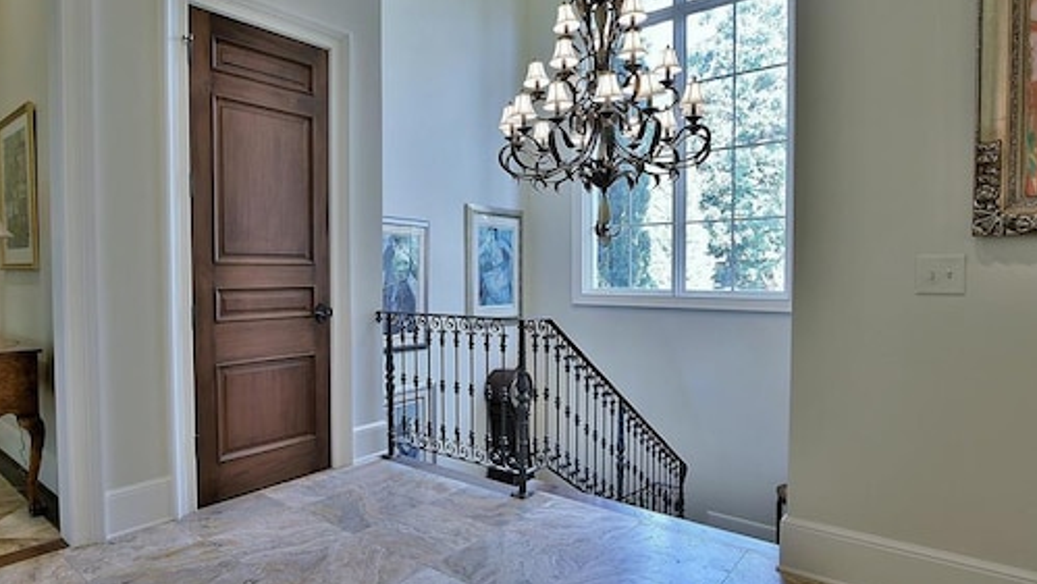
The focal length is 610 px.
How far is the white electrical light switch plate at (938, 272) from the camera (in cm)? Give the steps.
Endpoints: (916, 274), (966, 274)
Real size ≈ 16.6 cm
Size in pixels = 966 - 916 = 50 px
Depth = focal length · real size / size in pixels = 610 · 16.6 / 50 = 202.5 cm
